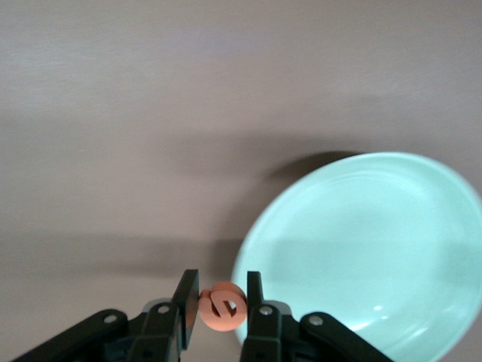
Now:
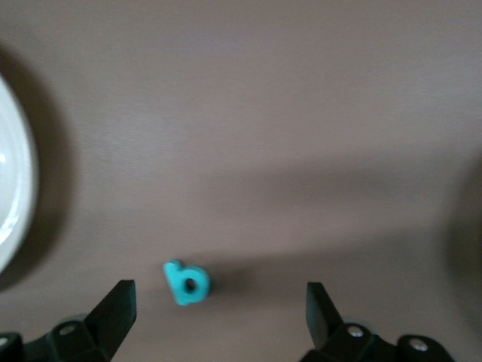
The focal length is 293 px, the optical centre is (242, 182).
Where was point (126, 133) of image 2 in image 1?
out of view
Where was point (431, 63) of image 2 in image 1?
[228, 90]
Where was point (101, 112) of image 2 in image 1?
out of view
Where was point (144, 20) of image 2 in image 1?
out of view
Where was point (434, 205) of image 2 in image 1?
[208, 219]
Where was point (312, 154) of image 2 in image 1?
[100, 150]
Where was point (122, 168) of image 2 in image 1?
out of view
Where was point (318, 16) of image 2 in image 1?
[124, 10]
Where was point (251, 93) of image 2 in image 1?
[42, 74]
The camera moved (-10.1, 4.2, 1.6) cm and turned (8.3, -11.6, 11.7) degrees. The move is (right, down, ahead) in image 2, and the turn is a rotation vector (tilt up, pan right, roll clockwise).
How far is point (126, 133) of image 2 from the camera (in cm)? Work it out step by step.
Match in image 1: out of view, so can't triangulate
Estimated depth ~ 20.2 cm
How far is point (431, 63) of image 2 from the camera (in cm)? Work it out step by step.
Match in image 1: (228, 90)
Lens distortion: small
Corrected for the turn = (228, 90) rotated by (-8.3, 11.6, -11.7) degrees = (273, 133)
Parallax in x = 273 - 431 = -158 px
Pixels from centre = 273 - 242 = 31 px
Depth = (focal length * move right - pixels from centre * move ahead) / parallax = (293 * (-10.1) - 31 * 1.6) / (-158) = (-2959.3 - 49.6) / (-158) = -3008.9 / (-158) = 19.0 cm
